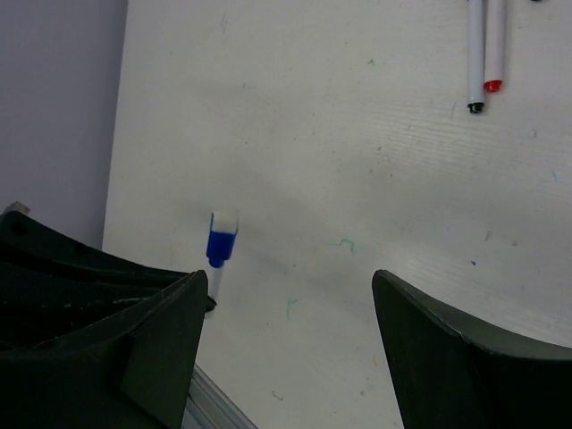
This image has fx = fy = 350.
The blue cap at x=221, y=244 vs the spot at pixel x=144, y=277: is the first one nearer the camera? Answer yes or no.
Yes.
